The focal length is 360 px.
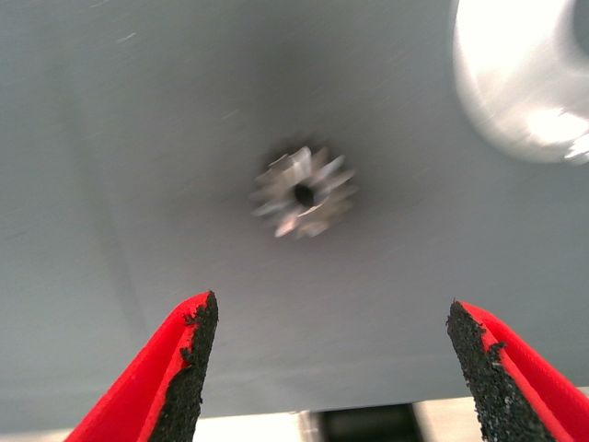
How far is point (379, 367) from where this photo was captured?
0.861 feet

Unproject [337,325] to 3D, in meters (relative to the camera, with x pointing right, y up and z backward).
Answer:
(0.024, -0.066, -0.235)

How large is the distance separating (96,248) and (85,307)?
0.044 metres

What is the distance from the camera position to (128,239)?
18.5 cm

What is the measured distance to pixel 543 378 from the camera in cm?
6.6

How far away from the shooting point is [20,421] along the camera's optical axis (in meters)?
0.251

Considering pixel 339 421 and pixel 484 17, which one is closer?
pixel 484 17

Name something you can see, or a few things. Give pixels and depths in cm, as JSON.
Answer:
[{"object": "gear", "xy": [304, 192], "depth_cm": 18.2}]

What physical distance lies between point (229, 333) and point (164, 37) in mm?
169

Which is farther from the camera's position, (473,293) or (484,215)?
(473,293)

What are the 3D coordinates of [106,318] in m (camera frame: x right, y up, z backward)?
(-0.116, -0.056, -0.211)

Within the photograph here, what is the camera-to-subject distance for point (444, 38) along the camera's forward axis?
151 millimetres

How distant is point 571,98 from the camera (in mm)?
166

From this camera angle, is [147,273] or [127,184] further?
[147,273]

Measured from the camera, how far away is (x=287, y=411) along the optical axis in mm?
280

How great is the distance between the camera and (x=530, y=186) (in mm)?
194

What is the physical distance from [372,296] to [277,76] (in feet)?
0.464

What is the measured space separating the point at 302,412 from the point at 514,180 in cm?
22.6
